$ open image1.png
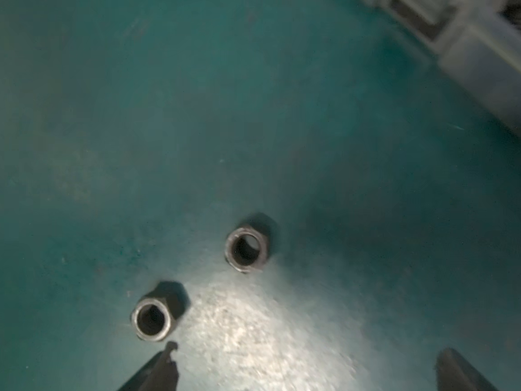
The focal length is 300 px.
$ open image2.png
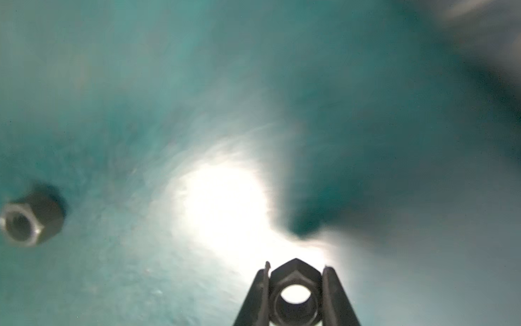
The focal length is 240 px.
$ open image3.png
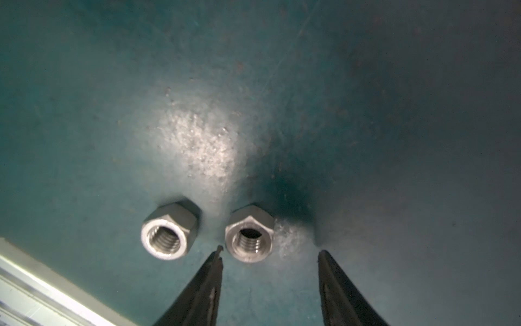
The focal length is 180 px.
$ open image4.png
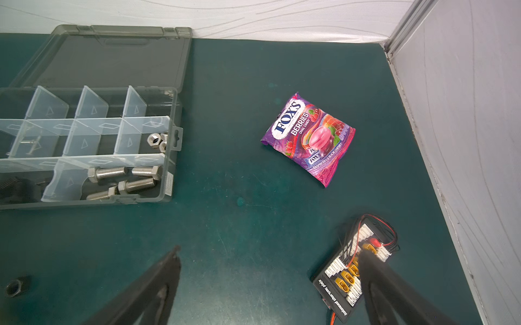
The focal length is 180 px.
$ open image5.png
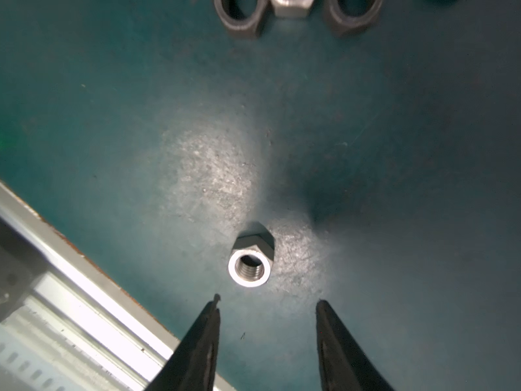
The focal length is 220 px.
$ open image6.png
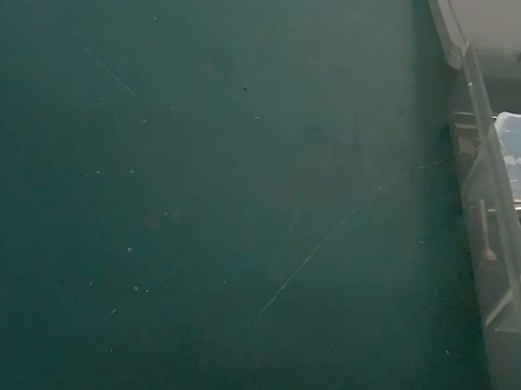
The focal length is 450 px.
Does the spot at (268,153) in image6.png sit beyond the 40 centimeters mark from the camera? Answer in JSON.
{"result": false}
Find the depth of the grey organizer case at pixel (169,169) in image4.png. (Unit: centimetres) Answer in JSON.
{"result_cm": 30.5}
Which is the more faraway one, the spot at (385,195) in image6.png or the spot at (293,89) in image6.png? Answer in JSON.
{"result": "spot at (293,89) in image6.png"}
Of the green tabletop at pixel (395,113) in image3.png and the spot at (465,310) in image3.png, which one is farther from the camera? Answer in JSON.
{"result": "spot at (465,310) in image3.png"}
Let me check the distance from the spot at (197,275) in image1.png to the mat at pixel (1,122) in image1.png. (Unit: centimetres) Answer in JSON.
{"result_cm": 13.4}
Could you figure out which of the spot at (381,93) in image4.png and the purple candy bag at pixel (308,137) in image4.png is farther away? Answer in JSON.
{"result": "spot at (381,93) in image4.png"}
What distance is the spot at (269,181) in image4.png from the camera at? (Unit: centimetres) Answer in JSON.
{"result_cm": 34.7}
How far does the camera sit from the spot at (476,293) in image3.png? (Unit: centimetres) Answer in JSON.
{"result_cm": 11.4}
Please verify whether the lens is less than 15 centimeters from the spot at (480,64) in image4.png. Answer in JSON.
{"result": false}
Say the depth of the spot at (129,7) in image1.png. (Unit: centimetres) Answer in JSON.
{"result_cm": 17.7}
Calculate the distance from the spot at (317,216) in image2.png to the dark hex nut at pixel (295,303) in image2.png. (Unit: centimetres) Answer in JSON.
{"result_cm": 3.6}
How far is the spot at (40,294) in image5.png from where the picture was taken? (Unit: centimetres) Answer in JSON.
{"result_cm": 16.2}
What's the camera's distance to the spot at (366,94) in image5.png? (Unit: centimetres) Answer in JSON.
{"result_cm": 10.0}
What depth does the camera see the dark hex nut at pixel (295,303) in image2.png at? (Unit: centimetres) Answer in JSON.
{"result_cm": 9.7}
